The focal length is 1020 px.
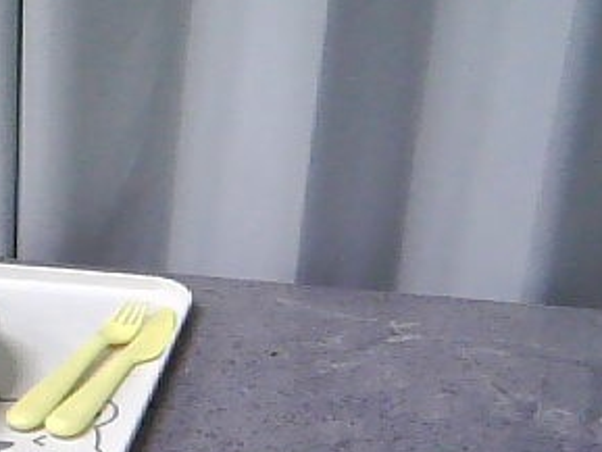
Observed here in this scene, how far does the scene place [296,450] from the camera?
0.548 metres

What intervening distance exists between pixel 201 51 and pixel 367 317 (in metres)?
0.235

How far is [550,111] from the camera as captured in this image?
725 millimetres

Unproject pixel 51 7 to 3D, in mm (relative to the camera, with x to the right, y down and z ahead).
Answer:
(-174, -152, 716)

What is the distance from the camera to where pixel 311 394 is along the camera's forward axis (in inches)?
23.92

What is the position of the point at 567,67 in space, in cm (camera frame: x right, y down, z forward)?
(17.7, -10.5, 70.8)

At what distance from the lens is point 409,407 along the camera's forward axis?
0.601 metres

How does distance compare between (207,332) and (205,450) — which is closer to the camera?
(205,450)

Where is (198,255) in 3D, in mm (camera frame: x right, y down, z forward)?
(-82, 23, 815)

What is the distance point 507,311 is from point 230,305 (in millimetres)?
197

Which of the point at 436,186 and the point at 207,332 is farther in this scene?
the point at 436,186

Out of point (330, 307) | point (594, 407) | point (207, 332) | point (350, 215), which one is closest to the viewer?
point (594, 407)

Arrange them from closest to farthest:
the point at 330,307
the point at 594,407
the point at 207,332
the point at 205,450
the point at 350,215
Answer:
1. the point at 205,450
2. the point at 594,407
3. the point at 207,332
4. the point at 330,307
5. the point at 350,215

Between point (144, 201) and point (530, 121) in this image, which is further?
point (144, 201)

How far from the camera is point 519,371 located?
2.138 ft

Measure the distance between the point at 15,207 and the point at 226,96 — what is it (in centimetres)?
18.4

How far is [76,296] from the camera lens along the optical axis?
0.707m

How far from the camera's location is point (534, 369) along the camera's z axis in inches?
25.81

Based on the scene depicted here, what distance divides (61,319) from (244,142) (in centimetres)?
19.6

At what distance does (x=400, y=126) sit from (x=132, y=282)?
227 mm

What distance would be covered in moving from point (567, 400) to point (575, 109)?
8.34 inches

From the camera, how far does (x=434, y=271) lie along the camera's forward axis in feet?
2.593

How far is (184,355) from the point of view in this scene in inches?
25.43
